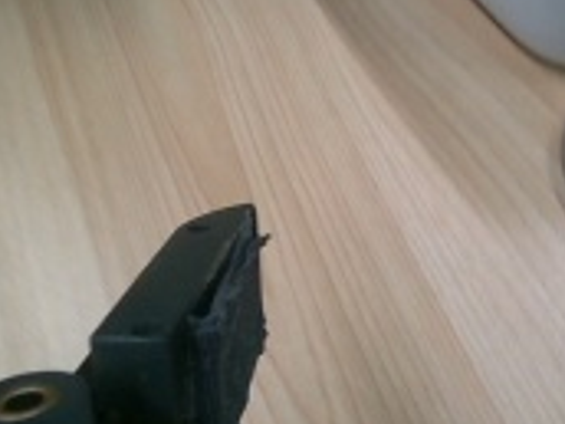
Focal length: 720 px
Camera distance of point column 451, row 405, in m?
approximately 0.164m

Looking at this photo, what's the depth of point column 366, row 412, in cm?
approximately 16.8cm

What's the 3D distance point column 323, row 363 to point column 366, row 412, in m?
approximately 0.016m

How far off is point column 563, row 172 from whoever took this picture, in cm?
approximately 19.2cm

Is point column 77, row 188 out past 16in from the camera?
no

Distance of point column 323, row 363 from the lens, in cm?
approximately 17.6cm

